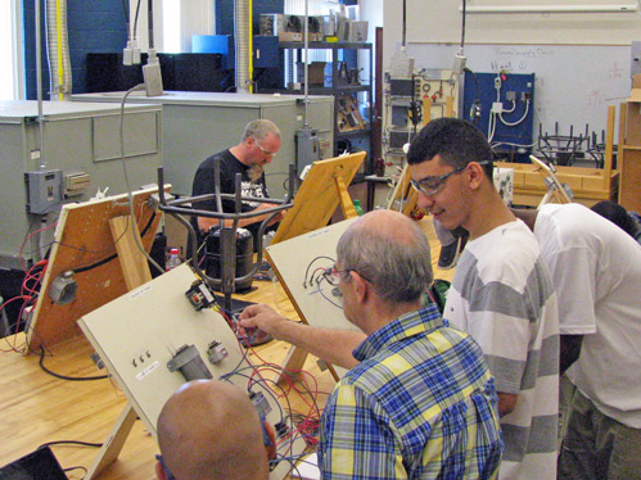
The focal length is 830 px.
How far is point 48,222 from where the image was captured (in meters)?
4.43

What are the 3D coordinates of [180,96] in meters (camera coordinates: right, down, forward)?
(-1.04, -1.06, 6.10)

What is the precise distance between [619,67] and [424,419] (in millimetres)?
7518

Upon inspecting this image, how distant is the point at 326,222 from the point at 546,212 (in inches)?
75.2

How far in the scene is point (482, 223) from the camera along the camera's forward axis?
192 centimetres

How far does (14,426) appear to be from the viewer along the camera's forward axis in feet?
7.48

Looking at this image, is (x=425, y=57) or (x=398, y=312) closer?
(x=398, y=312)

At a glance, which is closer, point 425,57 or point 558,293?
point 558,293

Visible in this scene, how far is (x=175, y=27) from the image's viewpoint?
1017 centimetres

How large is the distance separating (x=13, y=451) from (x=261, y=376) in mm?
718

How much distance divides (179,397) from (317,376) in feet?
5.31

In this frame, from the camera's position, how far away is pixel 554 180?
3500 millimetres

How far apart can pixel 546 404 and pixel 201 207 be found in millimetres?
2244

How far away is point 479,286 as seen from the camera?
1812mm

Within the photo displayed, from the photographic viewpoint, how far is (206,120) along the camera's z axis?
18.7ft

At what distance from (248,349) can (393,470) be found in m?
1.26

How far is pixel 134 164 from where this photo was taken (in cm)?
506

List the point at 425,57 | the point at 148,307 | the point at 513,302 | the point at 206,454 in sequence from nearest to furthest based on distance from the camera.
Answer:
1. the point at 206,454
2. the point at 513,302
3. the point at 148,307
4. the point at 425,57

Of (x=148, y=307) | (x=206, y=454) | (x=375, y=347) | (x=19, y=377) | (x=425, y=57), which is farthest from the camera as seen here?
(x=425, y=57)

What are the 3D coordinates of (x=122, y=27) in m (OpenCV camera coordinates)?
(-2.19, -2.35, 9.08)

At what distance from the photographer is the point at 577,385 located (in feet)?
7.41

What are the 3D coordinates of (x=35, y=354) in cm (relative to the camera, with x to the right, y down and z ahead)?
(-100, 40, 284)

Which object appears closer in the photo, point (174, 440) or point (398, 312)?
point (174, 440)
